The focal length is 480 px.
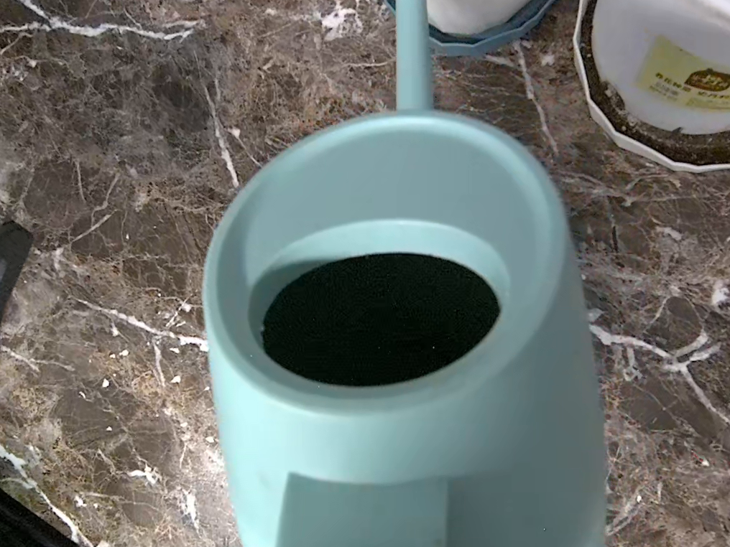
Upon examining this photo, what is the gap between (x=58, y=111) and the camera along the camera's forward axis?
0.438m

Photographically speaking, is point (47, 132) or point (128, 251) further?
point (47, 132)

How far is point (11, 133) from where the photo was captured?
44.7cm

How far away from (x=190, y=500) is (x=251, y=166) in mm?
258

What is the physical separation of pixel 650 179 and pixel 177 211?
353 mm

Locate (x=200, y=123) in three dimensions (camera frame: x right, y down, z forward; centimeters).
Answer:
(-13.8, -11.5, 40.7)

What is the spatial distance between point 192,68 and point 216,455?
0.300m

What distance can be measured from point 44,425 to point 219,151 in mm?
275

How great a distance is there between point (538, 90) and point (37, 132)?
1.414 ft

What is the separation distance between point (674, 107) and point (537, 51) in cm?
10.0

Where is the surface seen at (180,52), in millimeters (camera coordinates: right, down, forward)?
(-157, -173, 417)

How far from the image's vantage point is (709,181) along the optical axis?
1.073 feet

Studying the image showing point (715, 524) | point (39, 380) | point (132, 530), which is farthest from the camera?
point (39, 380)

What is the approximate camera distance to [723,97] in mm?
273

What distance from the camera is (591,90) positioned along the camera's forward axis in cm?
33.9

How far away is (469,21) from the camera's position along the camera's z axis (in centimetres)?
33.7

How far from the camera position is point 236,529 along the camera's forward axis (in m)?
0.365

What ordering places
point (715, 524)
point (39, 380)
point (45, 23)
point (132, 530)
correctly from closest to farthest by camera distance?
point (715, 524)
point (132, 530)
point (39, 380)
point (45, 23)

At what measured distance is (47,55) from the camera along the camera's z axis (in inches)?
17.58

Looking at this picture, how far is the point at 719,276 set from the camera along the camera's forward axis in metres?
0.320

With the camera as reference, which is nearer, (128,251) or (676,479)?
(676,479)

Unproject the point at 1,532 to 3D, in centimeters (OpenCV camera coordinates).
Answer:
(-32.3, 21.4, 39.7)

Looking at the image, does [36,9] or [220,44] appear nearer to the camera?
[220,44]
